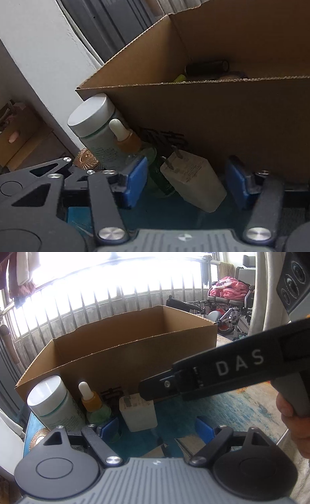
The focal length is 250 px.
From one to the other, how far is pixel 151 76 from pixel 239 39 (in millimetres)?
159

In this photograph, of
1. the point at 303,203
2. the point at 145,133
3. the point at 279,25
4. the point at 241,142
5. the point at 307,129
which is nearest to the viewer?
the point at 303,203

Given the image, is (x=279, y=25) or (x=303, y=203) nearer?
(x=303, y=203)

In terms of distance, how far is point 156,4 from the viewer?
1436 mm

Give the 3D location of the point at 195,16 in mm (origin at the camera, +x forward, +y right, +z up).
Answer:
(403, 68, 192)

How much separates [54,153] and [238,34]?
1.124 meters

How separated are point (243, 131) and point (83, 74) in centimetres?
106.4

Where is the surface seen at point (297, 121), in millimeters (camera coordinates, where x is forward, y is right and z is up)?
(123, 78, 2)

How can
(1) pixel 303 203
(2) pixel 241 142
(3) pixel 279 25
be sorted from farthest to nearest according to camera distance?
(3) pixel 279 25 > (2) pixel 241 142 > (1) pixel 303 203

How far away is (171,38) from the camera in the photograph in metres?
0.437

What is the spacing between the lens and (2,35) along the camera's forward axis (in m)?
0.827

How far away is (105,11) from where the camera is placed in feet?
4.003

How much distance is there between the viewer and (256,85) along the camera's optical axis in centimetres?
12.6

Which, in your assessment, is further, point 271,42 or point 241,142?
point 271,42

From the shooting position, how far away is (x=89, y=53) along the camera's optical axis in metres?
1.187

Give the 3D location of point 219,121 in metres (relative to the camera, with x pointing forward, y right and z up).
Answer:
(0.176, 0.046, 0.003)

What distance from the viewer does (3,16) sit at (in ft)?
2.664

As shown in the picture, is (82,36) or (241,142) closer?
(241,142)

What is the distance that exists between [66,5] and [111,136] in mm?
1094

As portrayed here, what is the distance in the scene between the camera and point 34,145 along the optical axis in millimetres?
1090

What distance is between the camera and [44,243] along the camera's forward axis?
0.053 meters

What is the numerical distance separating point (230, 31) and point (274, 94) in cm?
30.0

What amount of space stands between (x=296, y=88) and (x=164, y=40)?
0.345 meters
